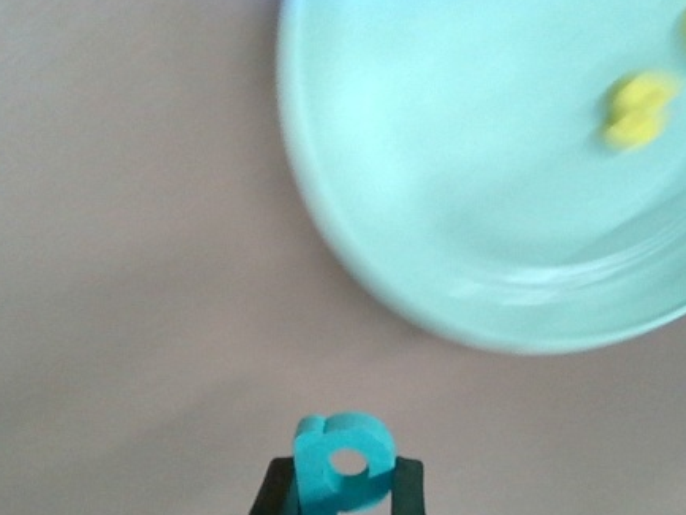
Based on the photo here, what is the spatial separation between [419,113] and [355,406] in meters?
0.126

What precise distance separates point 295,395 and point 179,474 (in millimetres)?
63

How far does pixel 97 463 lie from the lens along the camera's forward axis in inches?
10.26

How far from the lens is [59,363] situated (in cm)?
24.0

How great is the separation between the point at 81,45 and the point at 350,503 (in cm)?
15.8

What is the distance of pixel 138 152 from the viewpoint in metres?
0.211

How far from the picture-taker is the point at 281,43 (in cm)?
20.1

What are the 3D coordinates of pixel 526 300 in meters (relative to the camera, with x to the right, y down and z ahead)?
(0.071, 0.017, 0.233)

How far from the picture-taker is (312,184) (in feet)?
0.627

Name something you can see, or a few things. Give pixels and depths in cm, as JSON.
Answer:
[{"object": "pale green plate", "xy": [514, 162], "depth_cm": 21.9}]

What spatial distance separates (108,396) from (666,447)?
25.8cm

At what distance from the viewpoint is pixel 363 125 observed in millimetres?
204

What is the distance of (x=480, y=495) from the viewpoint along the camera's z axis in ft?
0.946

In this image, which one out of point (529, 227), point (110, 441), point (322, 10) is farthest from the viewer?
point (110, 441)

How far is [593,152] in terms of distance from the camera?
220 millimetres

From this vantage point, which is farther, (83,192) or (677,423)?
(677,423)

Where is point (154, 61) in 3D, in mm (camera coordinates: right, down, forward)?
(-59, -62, 200)

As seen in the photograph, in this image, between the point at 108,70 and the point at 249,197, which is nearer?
the point at 108,70
